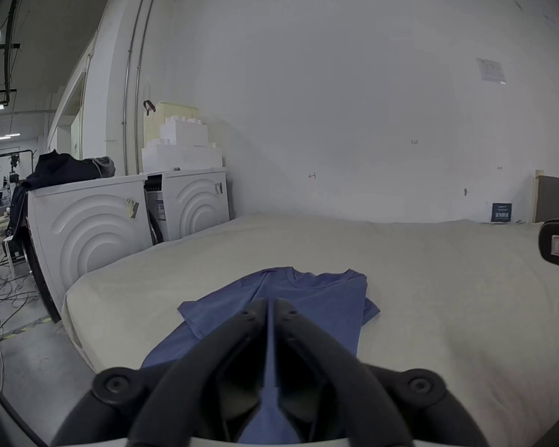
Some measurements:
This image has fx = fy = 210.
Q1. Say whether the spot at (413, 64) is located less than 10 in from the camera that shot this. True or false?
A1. false

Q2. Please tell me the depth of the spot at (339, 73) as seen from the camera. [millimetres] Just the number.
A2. 1055

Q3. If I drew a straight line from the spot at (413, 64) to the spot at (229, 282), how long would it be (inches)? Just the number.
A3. 58.3

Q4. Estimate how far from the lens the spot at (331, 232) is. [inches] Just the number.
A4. 37.3

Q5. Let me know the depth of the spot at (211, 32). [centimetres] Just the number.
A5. 128.1

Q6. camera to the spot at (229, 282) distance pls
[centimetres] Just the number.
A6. 56.2

